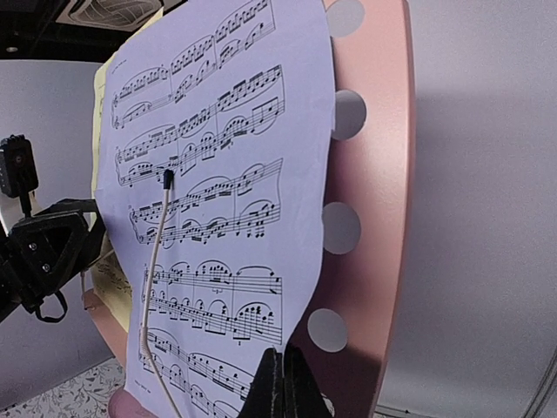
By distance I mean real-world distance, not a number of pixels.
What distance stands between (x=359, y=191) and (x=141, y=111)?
0.554 ft

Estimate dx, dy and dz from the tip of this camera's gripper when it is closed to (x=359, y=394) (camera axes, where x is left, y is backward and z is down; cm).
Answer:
(-3.1, -0.8, 2.4)

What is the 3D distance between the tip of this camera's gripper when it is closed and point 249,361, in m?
0.024

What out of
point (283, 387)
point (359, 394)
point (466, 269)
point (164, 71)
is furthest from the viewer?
point (466, 269)

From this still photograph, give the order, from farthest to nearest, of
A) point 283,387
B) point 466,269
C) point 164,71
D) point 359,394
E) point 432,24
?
point 466,269 → point 432,24 → point 164,71 → point 359,394 → point 283,387

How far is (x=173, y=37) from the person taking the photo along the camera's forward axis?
164mm

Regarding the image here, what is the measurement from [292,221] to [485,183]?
0.456 m

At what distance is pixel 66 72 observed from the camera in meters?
0.658

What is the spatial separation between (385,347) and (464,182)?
1.444 ft

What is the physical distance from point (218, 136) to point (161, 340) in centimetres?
12.9

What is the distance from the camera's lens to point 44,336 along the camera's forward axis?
0.639 metres

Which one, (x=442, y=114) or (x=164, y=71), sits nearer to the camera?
(x=164, y=71)

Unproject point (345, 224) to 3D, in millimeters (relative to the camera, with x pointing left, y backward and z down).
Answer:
(-24, -107, 6)

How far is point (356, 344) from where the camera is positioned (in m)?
0.103

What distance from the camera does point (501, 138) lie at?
1.237 feet

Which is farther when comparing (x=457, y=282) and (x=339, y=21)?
(x=457, y=282)

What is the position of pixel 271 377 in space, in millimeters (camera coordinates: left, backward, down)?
(2, -73, 47)

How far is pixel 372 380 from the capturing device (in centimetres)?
9.8

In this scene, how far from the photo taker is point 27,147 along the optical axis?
0.676 ft

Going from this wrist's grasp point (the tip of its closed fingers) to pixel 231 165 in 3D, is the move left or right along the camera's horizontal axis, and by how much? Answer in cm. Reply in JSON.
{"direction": "left", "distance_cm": 2.3}

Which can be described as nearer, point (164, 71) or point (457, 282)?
point (164, 71)

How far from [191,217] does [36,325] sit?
88.6cm

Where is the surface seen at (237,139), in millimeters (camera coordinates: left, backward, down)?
(19, -130, -30)

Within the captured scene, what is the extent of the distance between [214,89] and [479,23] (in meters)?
0.479

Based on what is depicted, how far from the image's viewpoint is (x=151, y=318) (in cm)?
17.7

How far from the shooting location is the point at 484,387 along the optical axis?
0.453m

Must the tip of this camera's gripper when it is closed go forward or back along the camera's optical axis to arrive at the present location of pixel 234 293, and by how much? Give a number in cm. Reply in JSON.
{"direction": "forward", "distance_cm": 3.0}
